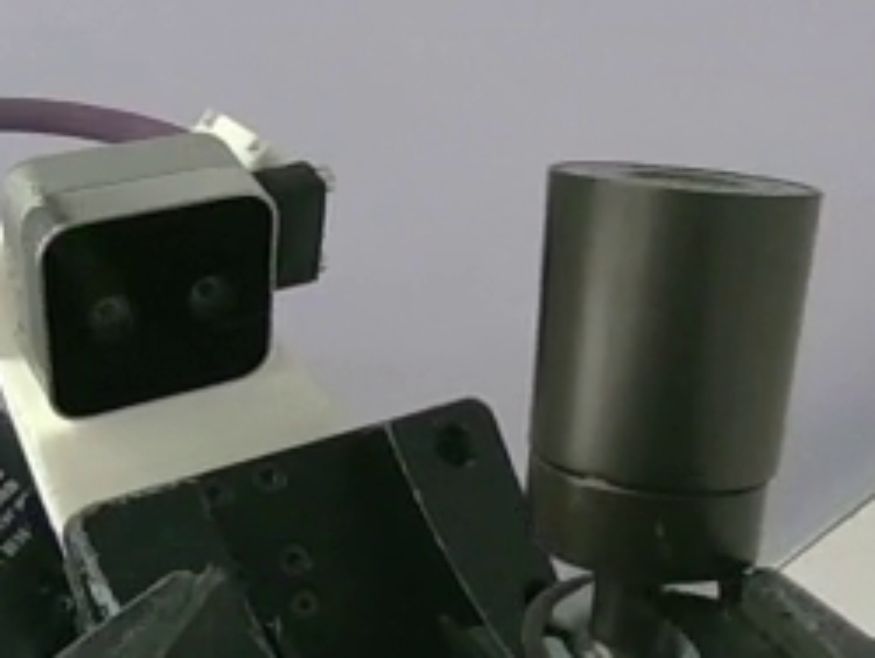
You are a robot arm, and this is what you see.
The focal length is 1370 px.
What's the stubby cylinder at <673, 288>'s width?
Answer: 2.5 centimeters
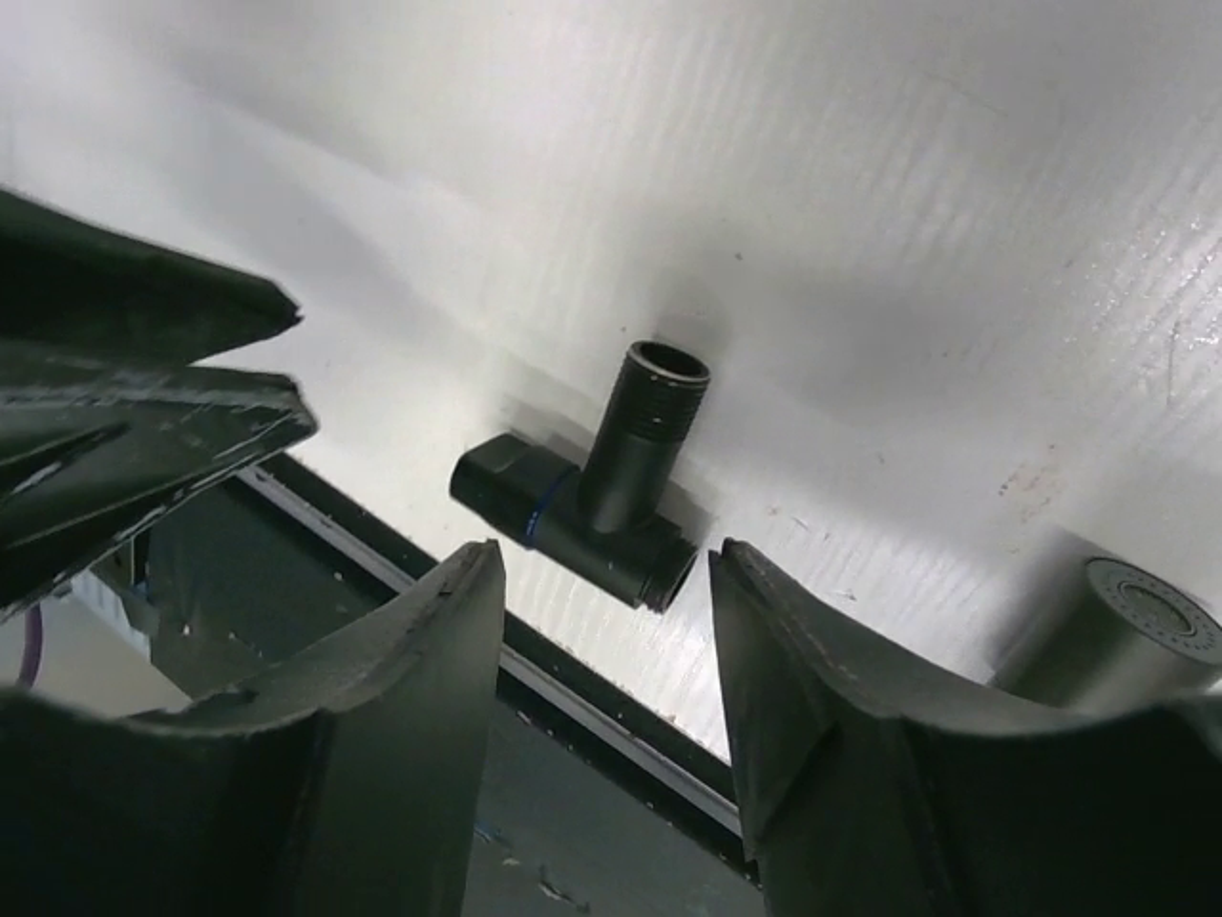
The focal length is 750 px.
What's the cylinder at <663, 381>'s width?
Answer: 1.9 centimeters
